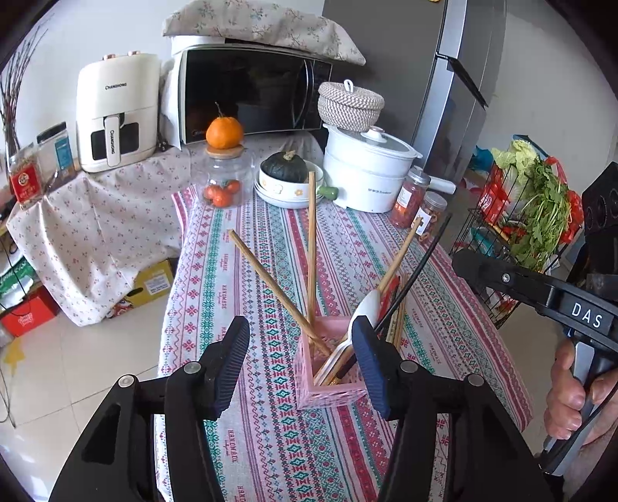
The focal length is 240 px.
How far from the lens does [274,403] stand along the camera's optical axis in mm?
246

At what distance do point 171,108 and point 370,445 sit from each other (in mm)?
757

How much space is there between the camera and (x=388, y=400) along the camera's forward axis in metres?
0.063

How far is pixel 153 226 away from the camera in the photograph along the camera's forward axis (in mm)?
589

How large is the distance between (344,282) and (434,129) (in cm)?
59.9

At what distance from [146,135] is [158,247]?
0.332m

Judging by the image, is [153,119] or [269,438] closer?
[269,438]

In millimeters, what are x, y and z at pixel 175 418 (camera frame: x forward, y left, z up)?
(50, 37, -46)

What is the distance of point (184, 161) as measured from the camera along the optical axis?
0.543m

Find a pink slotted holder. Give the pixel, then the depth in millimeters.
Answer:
(331, 390), 177 millimeters

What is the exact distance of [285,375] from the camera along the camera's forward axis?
276 millimetres

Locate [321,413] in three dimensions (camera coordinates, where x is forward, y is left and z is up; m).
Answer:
(0.244, -0.024, -0.185)

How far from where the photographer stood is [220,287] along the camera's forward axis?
14.00 inches

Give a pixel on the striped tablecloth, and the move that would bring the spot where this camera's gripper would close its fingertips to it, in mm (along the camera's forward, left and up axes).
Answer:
(270, 443), offset (77, 36, -172)

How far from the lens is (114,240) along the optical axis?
0.508 m

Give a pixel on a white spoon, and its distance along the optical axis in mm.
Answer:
[365,309], 201 mm

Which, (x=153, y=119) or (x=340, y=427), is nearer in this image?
(x=340, y=427)

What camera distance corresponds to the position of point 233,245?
0.428m

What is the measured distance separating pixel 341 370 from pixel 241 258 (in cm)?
25.9

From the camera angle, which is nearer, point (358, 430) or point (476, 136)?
point (358, 430)

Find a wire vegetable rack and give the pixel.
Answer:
(521, 216)
